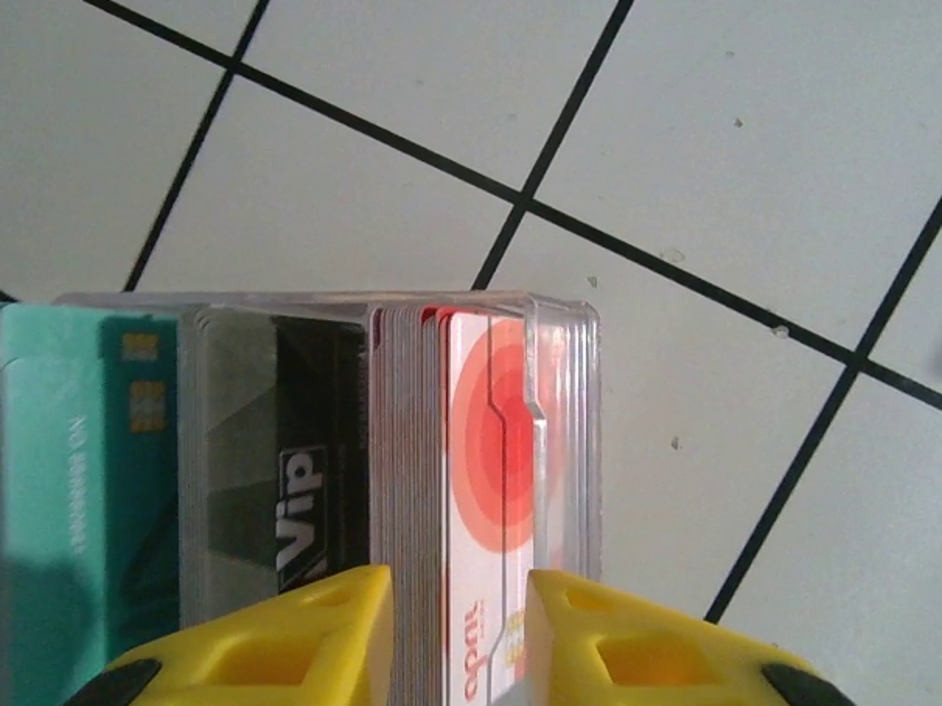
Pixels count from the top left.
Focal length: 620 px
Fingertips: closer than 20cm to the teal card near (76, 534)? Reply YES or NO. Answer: YES
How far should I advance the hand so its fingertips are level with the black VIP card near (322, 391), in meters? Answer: 0.059m
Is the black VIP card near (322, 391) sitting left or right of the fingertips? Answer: Left
